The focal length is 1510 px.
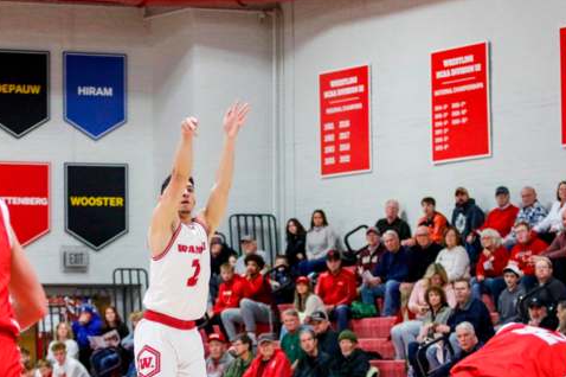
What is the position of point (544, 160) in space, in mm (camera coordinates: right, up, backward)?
(3668, 389, -21331)

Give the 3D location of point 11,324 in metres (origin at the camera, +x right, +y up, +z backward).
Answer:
(-0.95, -0.48, -5.26)

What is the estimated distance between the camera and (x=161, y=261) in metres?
9.85

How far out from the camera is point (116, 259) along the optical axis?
88.3 ft

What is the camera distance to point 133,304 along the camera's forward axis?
26956 mm

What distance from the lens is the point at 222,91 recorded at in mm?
26144

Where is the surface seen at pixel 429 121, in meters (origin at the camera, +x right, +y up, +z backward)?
(2.25, 1.03, -23.33)

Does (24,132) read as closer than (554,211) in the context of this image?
No

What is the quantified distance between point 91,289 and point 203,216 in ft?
56.5

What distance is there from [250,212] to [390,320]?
6.31m

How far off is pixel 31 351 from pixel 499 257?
34.0ft

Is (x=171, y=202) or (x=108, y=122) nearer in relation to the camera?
(x=171, y=202)

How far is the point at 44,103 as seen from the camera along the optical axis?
2665cm

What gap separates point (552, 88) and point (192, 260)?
489 inches

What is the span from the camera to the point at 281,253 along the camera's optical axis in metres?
25.8

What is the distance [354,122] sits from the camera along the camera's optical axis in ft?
80.7

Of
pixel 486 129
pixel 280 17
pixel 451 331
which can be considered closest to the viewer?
pixel 451 331

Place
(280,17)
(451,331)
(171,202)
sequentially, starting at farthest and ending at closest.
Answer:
(280,17) → (451,331) → (171,202)

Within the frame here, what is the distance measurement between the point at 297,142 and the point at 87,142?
153 inches

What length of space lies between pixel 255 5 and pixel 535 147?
22.2 feet

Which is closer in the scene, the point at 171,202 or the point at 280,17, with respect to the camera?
the point at 171,202

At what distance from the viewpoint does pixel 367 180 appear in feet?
79.6

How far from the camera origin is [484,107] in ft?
73.4
